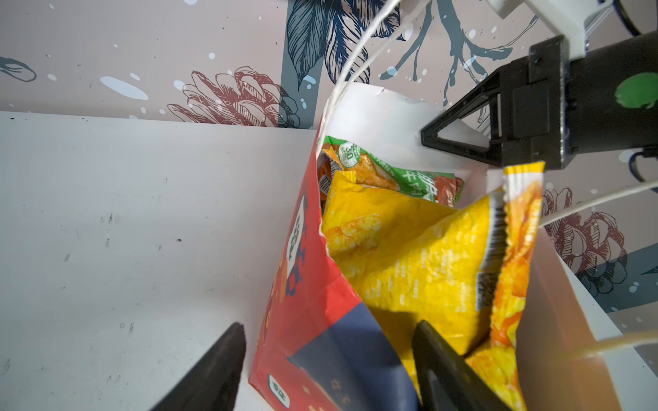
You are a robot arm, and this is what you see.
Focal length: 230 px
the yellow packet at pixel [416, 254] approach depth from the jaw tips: 0.023 m.
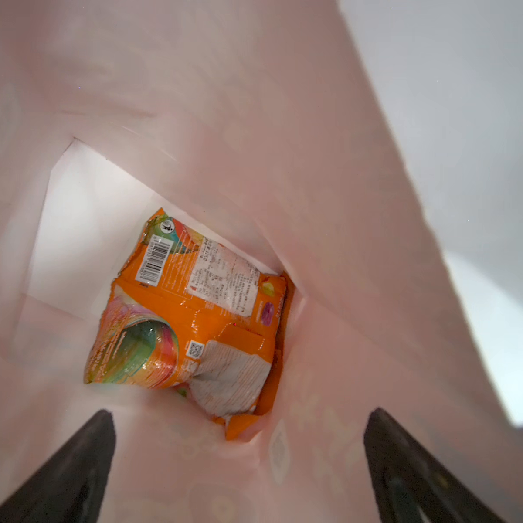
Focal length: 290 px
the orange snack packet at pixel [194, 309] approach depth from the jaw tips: 0.121 m.
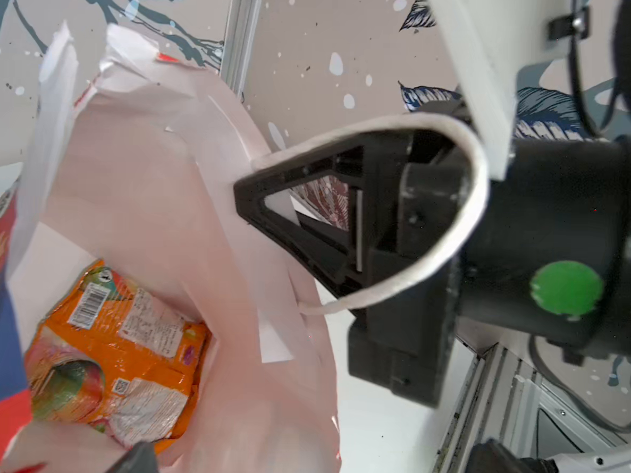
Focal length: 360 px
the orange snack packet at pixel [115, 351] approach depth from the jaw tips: 0.155 m.
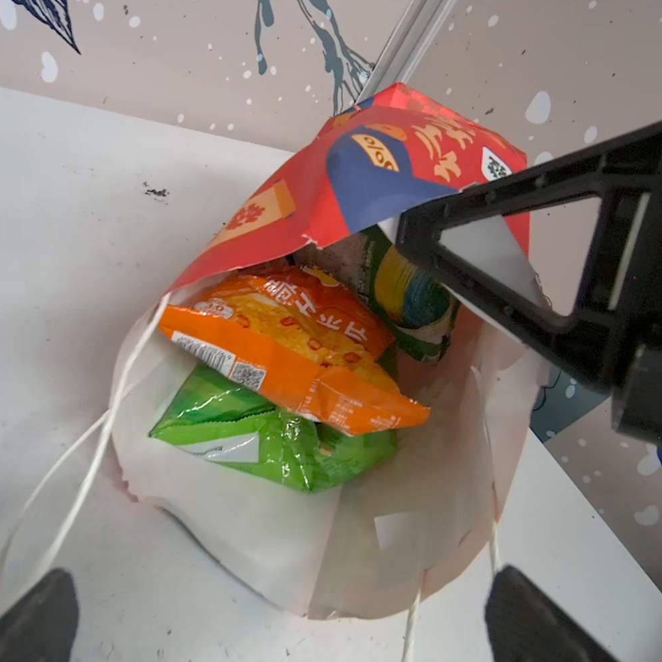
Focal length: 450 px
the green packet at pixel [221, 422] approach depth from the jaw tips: 0.164 m.
